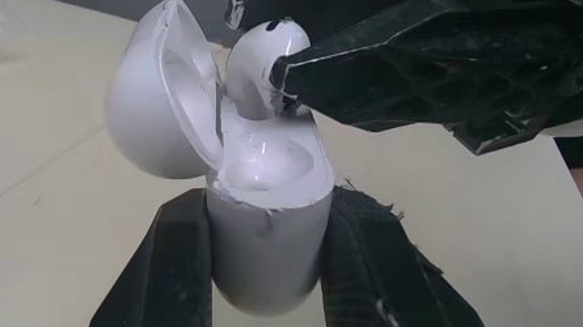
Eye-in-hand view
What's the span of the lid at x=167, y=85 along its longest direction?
1.2 inches

